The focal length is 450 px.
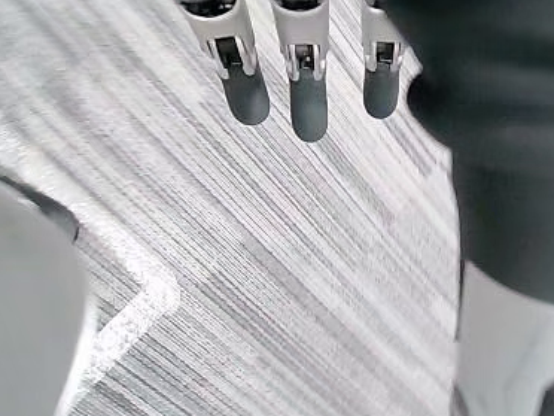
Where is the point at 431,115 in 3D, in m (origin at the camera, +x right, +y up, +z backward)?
(0.023, 0.014, -0.063)

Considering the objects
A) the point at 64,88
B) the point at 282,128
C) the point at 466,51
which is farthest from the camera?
the point at 282,128

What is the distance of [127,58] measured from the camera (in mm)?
533

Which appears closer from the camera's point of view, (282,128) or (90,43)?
(90,43)

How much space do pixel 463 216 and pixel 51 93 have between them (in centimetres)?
52.3

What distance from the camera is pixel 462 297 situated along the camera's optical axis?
0.243 ft

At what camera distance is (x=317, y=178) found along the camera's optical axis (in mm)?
643

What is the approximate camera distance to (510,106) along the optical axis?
0.053m

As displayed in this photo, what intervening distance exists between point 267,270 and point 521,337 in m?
0.553

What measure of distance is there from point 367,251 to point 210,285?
0.244 meters

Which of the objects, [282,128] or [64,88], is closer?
[64,88]

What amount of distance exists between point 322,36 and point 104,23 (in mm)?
456

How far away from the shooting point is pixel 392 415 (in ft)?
2.335

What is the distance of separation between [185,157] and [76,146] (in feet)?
0.371

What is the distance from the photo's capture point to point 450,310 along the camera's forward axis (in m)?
0.769

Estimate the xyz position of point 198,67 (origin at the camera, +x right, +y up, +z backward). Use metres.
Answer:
(-0.094, 0.174, -0.566)

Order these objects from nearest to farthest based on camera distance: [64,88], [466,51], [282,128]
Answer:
[466,51] → [64,88] → [282,128]

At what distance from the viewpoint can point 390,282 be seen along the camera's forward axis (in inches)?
27.76

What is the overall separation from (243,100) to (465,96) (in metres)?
0.119

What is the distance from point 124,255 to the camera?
53.9 centimetres

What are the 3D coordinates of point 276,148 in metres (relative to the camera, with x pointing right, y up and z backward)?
(0.000, 0.082, -0.613)

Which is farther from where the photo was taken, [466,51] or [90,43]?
[90,43]

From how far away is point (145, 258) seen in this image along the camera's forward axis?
54.8 cm
